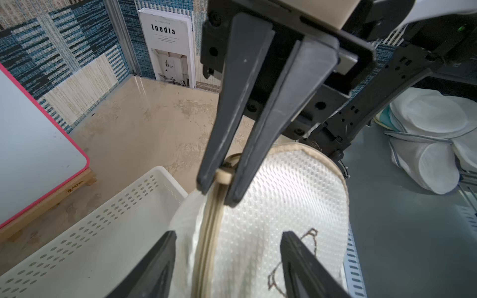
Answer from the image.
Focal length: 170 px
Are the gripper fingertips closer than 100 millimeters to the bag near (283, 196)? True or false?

True

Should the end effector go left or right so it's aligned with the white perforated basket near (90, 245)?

Left

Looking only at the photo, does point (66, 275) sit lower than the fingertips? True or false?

True

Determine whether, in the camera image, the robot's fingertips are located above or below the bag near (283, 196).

Below

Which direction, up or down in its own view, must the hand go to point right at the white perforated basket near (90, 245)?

Down

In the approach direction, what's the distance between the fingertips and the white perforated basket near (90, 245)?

149 millimeters

